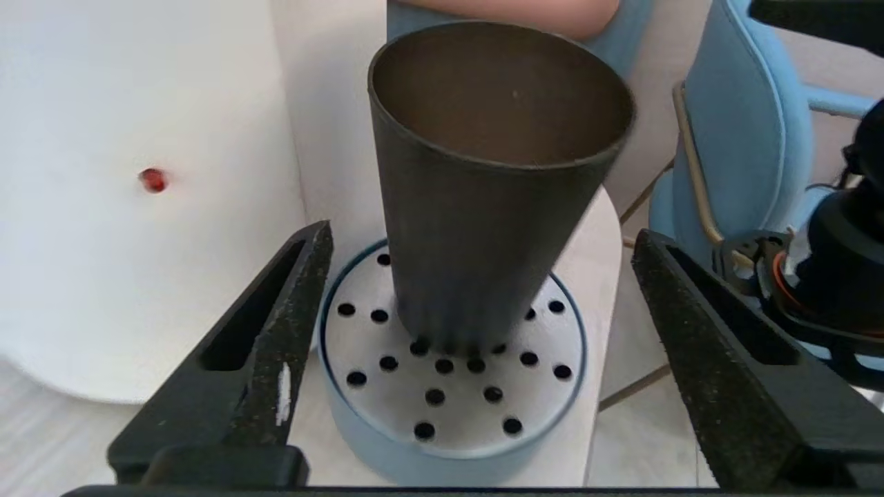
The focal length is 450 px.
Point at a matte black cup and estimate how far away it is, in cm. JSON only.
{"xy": [505, 108], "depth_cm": 16.5}
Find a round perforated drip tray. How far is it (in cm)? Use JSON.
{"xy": [456, 406], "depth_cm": 18.3}
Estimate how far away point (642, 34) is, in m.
1.02
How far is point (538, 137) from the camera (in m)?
0.16
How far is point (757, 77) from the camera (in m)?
0.56
